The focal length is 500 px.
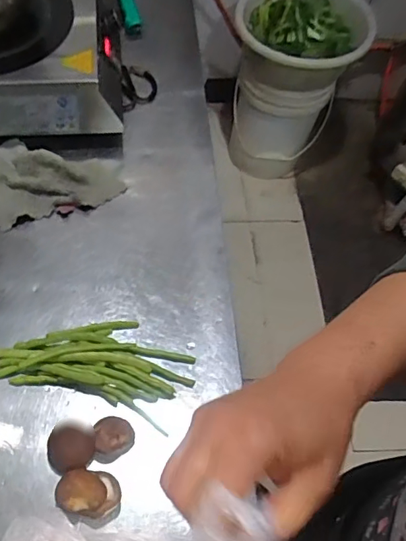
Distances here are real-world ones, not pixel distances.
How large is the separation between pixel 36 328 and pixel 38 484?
8.57 inches

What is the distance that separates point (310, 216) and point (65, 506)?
147.5 cm

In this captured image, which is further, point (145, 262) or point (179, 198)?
point (179, 198)

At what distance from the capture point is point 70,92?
0.796 m

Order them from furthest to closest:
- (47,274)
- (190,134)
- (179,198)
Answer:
(190,134)
(179,198)
(47,274)

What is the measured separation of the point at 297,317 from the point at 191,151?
95.9cm

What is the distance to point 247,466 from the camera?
0.247m

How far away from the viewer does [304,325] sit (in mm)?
1738

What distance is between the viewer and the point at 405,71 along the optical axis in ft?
7.185

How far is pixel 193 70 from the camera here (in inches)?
43.97

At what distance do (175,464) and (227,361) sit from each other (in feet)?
1.403

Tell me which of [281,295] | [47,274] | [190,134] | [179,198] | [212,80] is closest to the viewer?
[47,274]

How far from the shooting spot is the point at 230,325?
0.742 meters

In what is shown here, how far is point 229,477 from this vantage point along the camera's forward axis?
0.245m

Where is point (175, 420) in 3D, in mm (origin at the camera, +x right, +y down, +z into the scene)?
(-37, 199, 625)

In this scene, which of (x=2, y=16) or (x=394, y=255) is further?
(x=394, y=255)

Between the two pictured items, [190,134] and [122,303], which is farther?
[190,134]

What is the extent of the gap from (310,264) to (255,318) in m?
0.290

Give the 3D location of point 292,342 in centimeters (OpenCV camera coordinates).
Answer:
(28.7, 25.5, 169.5)

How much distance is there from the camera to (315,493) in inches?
10.42

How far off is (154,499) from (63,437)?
0.140m

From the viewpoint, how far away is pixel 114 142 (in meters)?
0.882

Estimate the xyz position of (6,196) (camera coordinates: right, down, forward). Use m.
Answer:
(-0.319, -0.113, 0.794)
